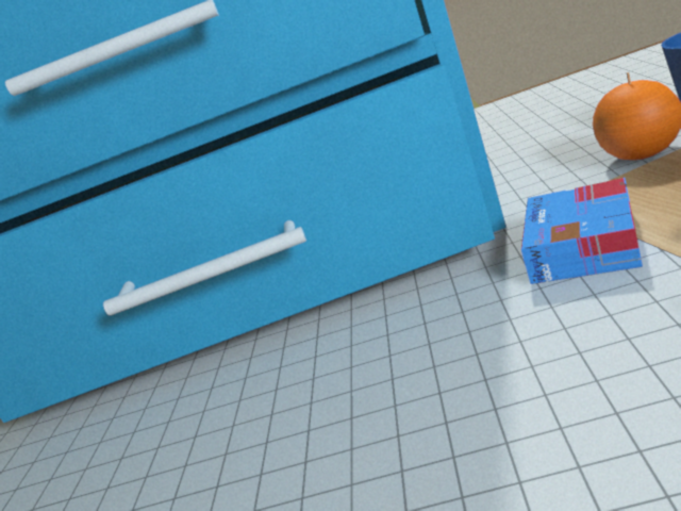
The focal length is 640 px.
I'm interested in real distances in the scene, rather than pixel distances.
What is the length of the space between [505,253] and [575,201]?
67 millimetres

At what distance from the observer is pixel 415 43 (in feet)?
1.62

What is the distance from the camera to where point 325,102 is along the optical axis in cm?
68.5

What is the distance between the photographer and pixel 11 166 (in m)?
0.49

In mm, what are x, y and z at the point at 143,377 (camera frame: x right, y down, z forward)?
(-168, 103, 544)

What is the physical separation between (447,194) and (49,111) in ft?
0.99

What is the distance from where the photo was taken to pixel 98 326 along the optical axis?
497mm

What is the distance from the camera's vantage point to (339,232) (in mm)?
489

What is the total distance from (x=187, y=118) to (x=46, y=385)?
240 millimetres

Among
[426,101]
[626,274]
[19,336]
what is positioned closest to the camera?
[626,274]

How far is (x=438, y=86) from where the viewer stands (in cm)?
45.6

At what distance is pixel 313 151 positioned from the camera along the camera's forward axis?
0.46 meters

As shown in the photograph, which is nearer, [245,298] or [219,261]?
[219,261]

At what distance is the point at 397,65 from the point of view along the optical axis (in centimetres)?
49.8

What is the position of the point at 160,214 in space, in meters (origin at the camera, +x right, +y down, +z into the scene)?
(-0.132, -0.030, 0.470)

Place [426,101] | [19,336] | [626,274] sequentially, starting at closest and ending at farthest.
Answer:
[626,274], [426,101], [19,336]

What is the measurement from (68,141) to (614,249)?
15.73 inches

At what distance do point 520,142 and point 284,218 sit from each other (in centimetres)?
38.2

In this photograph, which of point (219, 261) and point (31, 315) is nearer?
point (219, 261)

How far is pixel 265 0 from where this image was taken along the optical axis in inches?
18.17

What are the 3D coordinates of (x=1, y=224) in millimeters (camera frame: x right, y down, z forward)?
(-339, -31, 641)

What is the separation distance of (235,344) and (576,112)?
0.51m
